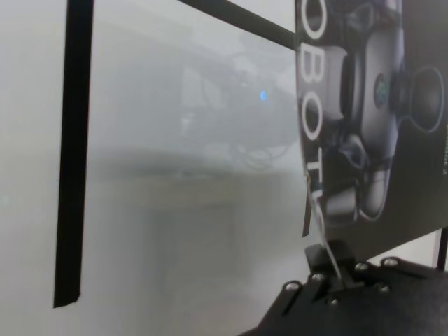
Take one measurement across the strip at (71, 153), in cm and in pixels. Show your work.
True span ≈ 1.3 cm
Edges: (61, 153), (86, 154)
Span in the image = √((86 − 61)² + (154 − 153)²) = 25 px
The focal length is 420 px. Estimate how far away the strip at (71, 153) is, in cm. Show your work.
Distance from the camera = focal length × true span / span in the image = 420 × 1.3 / 25 = 21.8 cm
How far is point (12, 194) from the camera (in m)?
0.211
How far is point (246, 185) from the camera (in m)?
0.347
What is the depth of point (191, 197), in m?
0.301
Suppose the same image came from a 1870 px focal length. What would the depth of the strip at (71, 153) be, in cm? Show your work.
Distance from the camera = focal length × true span / span in the image = 1870 × 1.3 / 25 = 97.2 cm
